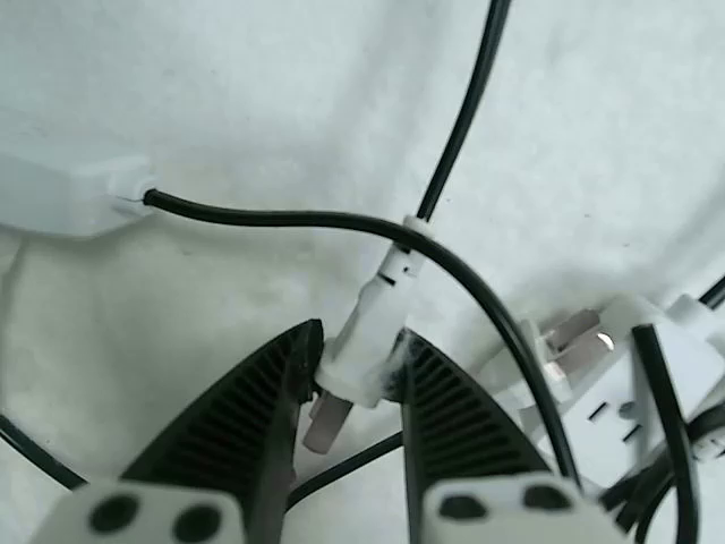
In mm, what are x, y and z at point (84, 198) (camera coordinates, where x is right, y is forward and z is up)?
(-76, 144, 18)

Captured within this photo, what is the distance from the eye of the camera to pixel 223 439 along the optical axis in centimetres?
9.0

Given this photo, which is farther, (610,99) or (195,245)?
(195,245)

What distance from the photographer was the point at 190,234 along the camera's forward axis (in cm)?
15.7

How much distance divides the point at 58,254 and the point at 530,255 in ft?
0.476

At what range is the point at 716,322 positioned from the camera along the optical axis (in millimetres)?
136

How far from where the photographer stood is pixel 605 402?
0.460 ft

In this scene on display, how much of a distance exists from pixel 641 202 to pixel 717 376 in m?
0.049

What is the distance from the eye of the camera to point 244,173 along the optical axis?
14.6cm

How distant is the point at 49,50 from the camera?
14.2 centimetres

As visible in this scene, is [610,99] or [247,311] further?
[247,311]

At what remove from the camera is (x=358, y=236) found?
5.85 inches

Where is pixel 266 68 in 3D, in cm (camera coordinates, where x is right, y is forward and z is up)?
(-2.3, 13.5, 5.1)

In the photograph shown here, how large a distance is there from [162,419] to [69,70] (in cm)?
11.6

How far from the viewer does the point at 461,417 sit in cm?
9.7

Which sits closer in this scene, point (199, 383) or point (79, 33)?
point (79, 33)

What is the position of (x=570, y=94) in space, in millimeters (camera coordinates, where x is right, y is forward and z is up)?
(53, 128, 42)

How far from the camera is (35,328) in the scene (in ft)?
0.575

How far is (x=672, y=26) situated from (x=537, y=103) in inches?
1.32

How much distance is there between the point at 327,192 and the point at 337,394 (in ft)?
0.186

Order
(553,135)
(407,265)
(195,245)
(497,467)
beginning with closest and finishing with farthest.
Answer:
(497,467), (407,265), (553,135), (195,245)

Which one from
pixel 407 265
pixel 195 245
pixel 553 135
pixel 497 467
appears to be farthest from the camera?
pixel 195 245
